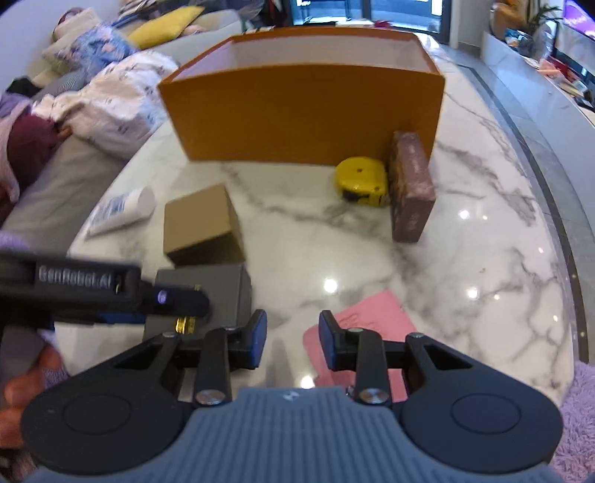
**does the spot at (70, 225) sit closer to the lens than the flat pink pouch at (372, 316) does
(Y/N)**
N.

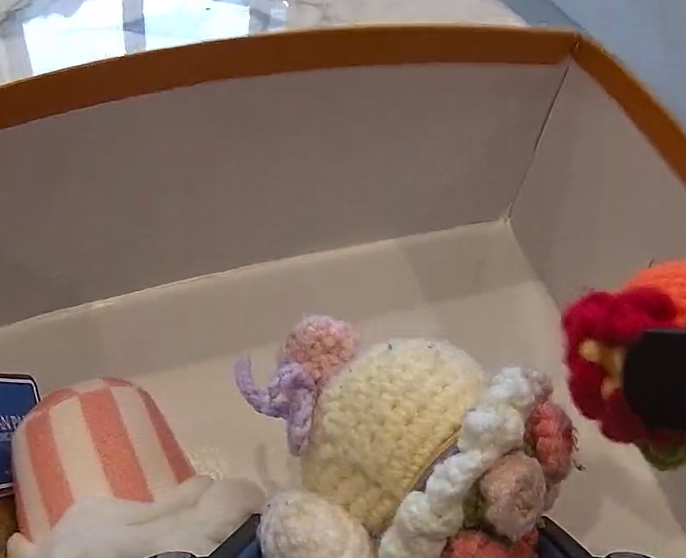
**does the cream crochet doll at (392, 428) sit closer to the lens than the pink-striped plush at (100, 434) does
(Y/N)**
Y.

